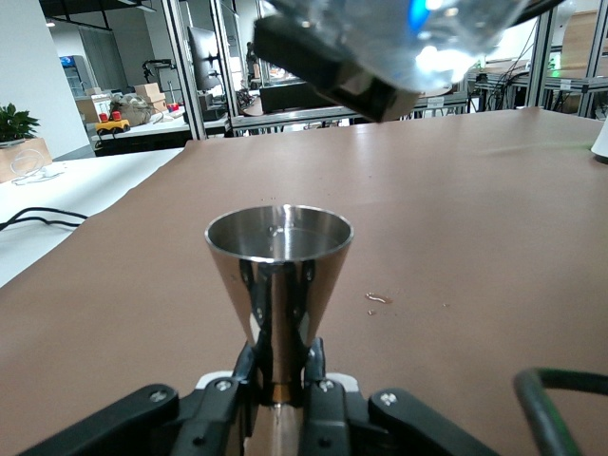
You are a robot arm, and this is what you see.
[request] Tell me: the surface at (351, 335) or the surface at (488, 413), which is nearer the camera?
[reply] the surface at (488, 413)
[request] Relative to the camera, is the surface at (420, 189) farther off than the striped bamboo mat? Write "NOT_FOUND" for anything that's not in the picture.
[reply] NOT_FOUND
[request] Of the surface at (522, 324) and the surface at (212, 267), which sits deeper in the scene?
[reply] the surface at (212, 267)
